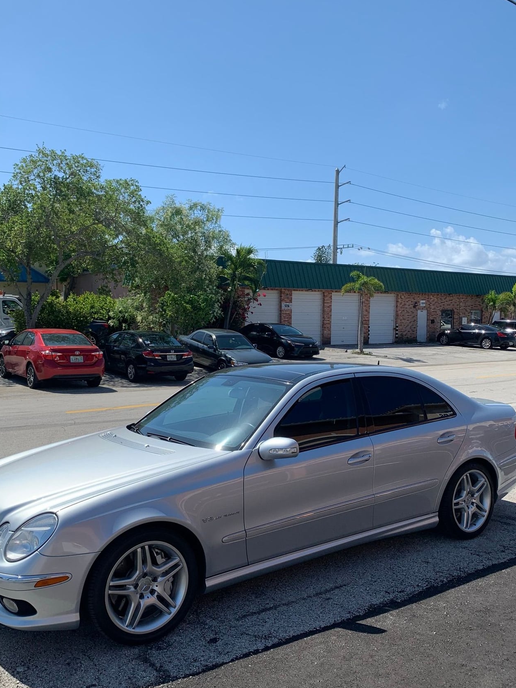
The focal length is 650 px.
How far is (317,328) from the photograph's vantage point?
3606 centimetres

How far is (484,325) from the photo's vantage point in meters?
38.9

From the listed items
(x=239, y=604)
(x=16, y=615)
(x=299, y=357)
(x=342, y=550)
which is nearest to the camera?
(x=16, y=615)

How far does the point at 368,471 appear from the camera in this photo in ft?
15.1

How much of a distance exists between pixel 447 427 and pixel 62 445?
300 cm

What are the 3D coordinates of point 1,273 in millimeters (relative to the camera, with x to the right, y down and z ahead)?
(-8605, -2377, 21603)

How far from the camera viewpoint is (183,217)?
2876cm

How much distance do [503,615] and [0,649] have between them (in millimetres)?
2999

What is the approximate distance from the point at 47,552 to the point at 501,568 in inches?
130

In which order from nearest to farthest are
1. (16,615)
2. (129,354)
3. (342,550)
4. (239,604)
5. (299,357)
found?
1. (16,615)
2. (239,604)
3. (342,550)
4. (129,354)
5. (299,357)

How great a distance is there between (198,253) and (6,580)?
25.8 meters

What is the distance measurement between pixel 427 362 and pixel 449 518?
2482cm

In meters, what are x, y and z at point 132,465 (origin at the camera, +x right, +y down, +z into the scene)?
(-0.76, 0.74, 3.89)

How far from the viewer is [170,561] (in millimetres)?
3672

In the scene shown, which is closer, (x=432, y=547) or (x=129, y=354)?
(x=432, y=547)

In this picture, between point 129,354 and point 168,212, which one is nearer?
point 129,354

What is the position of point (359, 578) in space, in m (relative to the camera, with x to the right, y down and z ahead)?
(0.71, 1.64, 4.50)

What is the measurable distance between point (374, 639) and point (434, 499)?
1.65 metres

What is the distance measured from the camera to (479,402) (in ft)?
19.5

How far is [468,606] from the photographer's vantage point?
412cm

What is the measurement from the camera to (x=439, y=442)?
5.10m

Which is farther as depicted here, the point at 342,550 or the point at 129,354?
the point at 129,354

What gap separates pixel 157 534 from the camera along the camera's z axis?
359 centimetres
